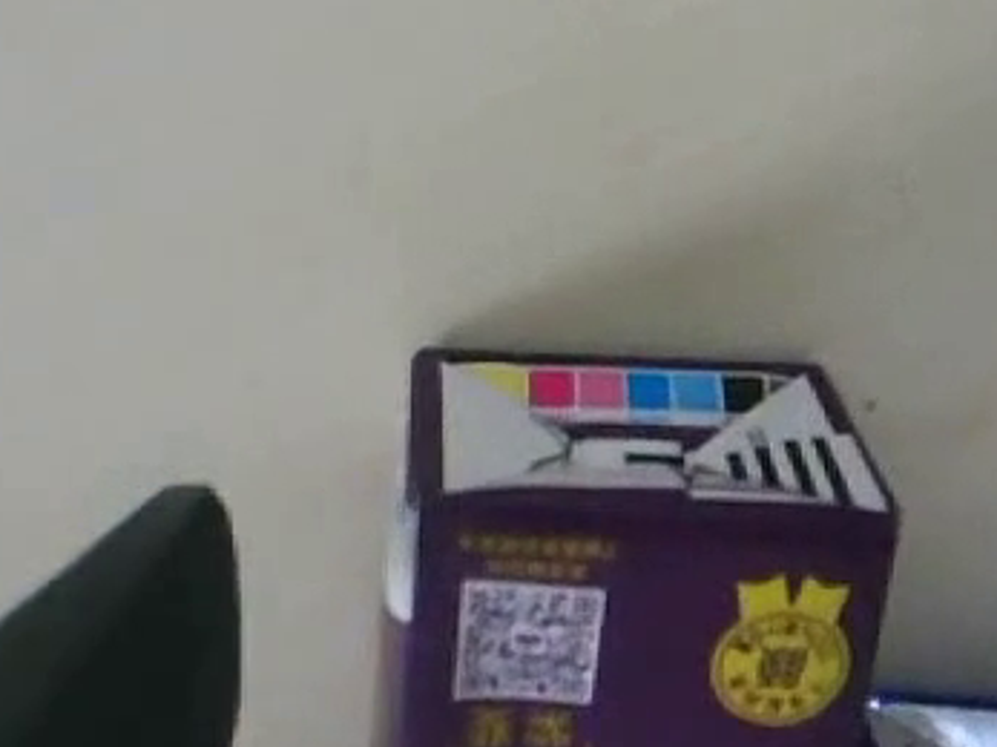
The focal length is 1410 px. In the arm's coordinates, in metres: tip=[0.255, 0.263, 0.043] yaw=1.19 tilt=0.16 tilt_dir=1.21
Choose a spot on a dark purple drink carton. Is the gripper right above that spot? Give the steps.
Dark purple drink carton: at (633, 693)
Going straight down, the gripper lands at: (602, 454)
Gap right in the picture ≈ 0.003 m
Gap up in the picture ≈ -0.023 m
Picture right, in the arm's axes = (cos(yaw), sin(yaw)) = (cos(1.19), sin(1.19)) = (0.372, 0.928)
Picture up, in the arm's axes = (-sin(yaw), cos(yaw)) = (-0.928, 0.372)
Move = gap right × picture right + gap up × picture up = 0.003 × (0.372, 0.928) + (-0.023) × (-0.928, 0.372) = (0.022, -0.006) m
Goal = tip + move = (0.255, 0.263) + (0.022, -0.006) = (0.277, 0.257) m
Length of the move = √(0.022² + (-0.006)²) = 0.023 m
Lined up (within 0.02 m)? 0.023 ≥ 0.02, so no
